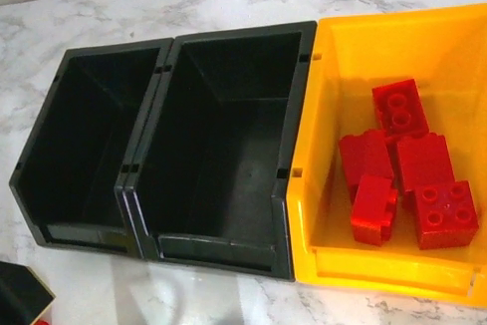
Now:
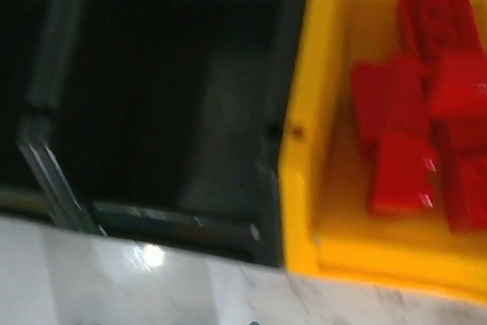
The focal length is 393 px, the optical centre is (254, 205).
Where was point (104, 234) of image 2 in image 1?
[164, 260]
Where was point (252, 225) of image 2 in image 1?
[271, 247]
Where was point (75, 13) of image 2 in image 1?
[157, 109]
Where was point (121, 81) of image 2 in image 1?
[181, 153]
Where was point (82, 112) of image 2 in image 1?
[156, 171]
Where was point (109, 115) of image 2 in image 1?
[172, 175]
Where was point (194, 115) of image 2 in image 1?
[231, 178]
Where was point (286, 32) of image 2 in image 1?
[290, 115]
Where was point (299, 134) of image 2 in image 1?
[298, 173]
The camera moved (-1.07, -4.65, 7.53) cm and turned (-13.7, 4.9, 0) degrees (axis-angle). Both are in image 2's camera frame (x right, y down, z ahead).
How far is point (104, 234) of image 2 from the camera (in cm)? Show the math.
Same point in image 1: (164, 260)
Lens distortion: small
Corrected for the turn = (164, 260) rotated by (13.7, -4.9, 0) degrees = (128, 166)
Disparity in y = 166 - 234 = -68 px
Pixels from centre = 166 - 205 = -39 px
Depth = (focal length * move down - pixels from centre * move ahead) / disparity = (393 * (-4.65) - (-39) * 7.53) / (-68) = (-1827.45 - (-293.67)) / (-68) = -1533.78 / (-68) = 22.6 cm
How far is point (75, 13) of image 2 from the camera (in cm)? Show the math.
Same point in image 1: (157, 109)
Lens distortion: small
Corrected for the turn = (157, 109) rotated by (13.7, -4.9, 0) degrees = (109, -3)
Disparity in x = 109 - 75 = 34 px
Pixels from centre = 109 - 254 = -145 px
Depth = (focal length * move right - pixels from centre * move ahead) / disparity = (393 * (-1.07) - (-145) * 7.53) / 34 = (-420.51 - (-1091.85)) / 34 = 671.34 / 34 = 19.7 cm
